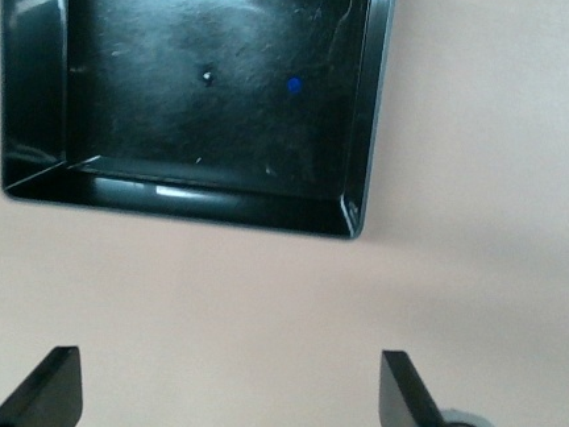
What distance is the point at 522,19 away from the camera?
1.529ft

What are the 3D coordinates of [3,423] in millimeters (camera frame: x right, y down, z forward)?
(-63, 47, 115)

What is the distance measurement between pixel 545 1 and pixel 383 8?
0.15m

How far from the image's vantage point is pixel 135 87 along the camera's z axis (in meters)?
0.50

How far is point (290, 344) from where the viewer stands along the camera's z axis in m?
0.57

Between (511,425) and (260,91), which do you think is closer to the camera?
(260,91)

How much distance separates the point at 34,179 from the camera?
18.82 inches

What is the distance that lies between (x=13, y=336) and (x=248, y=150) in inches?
13.96

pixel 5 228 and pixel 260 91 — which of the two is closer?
pixel 260 91

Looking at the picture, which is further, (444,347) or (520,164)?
(444,347)

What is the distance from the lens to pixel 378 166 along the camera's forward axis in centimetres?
51.2

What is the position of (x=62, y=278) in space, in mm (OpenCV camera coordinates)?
(-248, 73, 567)

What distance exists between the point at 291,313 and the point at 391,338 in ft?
0.36

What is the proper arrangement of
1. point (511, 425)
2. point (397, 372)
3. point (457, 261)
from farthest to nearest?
point (511, 425) > point (457, 261) > point (397, 372)

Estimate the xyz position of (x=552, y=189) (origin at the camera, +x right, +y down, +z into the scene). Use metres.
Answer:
(0.264, -0.025, 0.507)

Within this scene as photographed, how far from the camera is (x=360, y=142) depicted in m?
0.48

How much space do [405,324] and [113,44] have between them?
0.42 m

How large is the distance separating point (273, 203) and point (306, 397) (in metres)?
0.23

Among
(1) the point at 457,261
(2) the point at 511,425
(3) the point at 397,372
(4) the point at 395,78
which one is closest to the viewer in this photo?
(3) the point at 397,372

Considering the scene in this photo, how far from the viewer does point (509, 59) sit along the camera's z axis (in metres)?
0.48

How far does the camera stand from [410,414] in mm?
120

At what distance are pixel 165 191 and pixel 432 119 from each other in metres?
0.27

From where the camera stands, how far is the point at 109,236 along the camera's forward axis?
55.0 centimetres
